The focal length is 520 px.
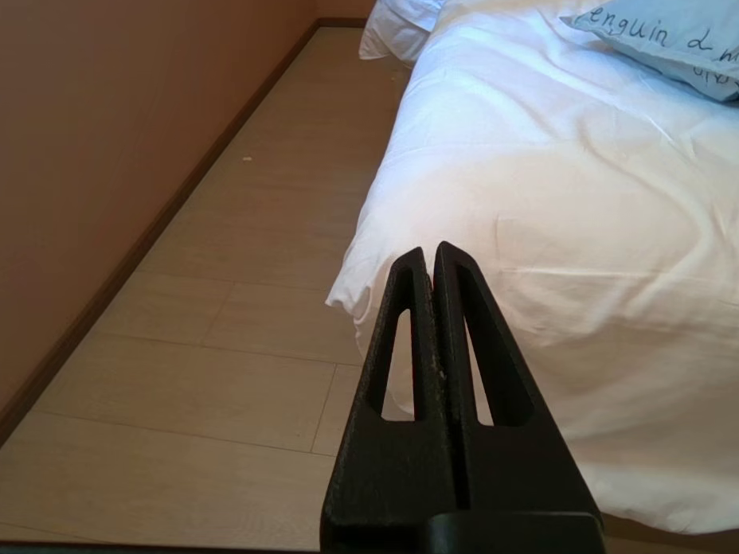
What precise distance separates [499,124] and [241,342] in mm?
753

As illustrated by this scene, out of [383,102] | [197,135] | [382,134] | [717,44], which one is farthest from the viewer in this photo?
[383,102]

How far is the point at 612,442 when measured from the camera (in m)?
0.508

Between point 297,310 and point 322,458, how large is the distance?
1.186ft

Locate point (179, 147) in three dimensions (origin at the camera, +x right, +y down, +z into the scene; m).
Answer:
(-0.530, -0.362, 1.471)

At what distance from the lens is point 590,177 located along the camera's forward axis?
47.2 cm

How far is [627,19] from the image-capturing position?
0.621 metres

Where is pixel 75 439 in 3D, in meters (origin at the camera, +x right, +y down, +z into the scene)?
(-0.541, 0.300, 0.961)

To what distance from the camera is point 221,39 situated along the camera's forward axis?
5.439 feet

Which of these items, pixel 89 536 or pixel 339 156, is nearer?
pixel 89 536

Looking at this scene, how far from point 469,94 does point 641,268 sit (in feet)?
0.990

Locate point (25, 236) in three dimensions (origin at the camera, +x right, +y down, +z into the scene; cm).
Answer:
(-64.8, -7.6, 99.4)

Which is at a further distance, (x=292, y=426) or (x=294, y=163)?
(x=294, y=163)

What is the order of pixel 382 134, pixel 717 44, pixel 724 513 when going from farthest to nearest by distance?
pixel 382 134
pixel 717 44
pixel 724 513

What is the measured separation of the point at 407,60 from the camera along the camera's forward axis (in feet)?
4.320

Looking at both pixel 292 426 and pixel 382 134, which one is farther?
pixel 382 134

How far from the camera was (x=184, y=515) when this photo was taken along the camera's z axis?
849 mm

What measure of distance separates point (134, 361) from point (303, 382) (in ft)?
1.194

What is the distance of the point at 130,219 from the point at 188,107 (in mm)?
407

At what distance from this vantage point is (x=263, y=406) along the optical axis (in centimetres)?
99.1

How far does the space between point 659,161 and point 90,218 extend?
1.108 metres

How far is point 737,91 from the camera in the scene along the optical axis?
54.5cm

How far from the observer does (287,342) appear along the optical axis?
43.27 inches
